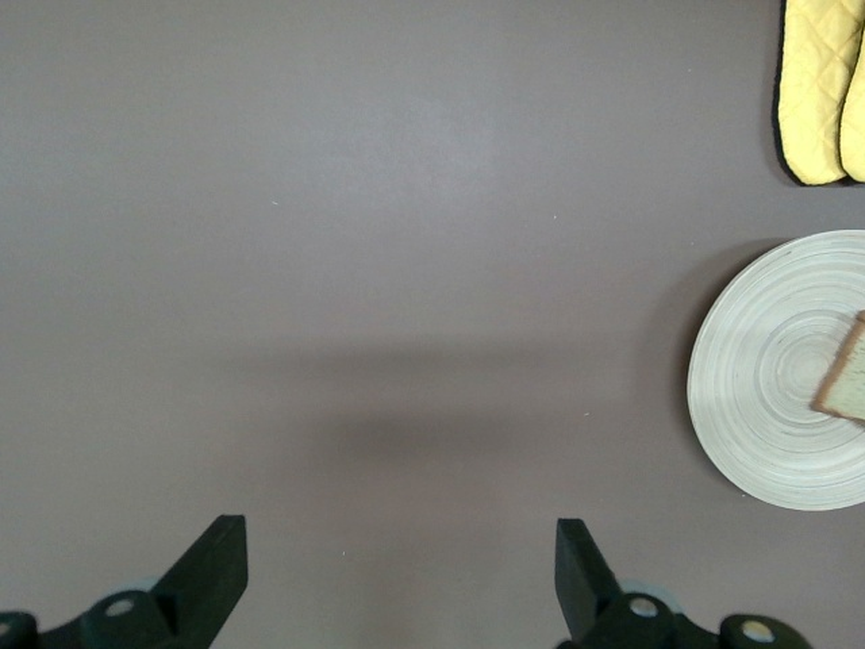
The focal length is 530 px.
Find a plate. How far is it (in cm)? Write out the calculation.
Location: (773, 331)
Opposite edges: (776, 248), (776, 505)
Size in the image = 505 − 248 = 257 px
Physical size ≈ 27.4 cm
Distance = focal length × physical size / size in the image = 530 × 27.4 / 257 = 56.5 cm
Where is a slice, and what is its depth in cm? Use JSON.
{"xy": [839, 398], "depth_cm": 54.3}
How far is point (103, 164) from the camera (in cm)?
51.0
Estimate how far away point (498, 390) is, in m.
0.558
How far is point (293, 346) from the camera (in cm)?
54.4
